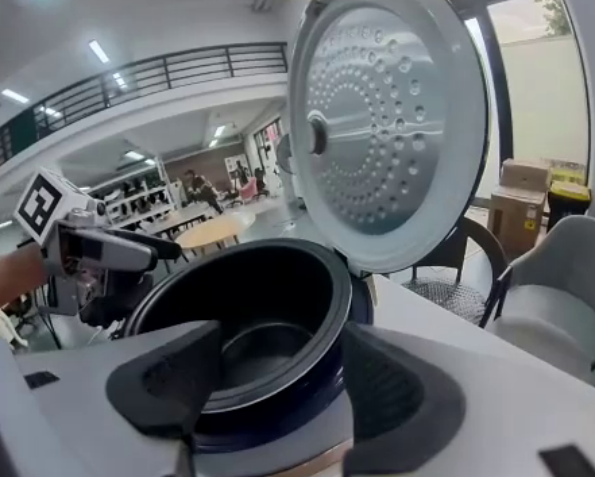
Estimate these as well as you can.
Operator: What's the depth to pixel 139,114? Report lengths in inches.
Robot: 152.5in
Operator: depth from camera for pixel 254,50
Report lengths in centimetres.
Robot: 467.6cm
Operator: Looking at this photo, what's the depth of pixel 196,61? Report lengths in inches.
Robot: 163.1in
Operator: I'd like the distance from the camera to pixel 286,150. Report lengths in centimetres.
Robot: 662.1cm
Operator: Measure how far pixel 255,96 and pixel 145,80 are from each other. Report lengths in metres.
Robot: 3.202m
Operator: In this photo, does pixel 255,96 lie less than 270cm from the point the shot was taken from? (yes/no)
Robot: no
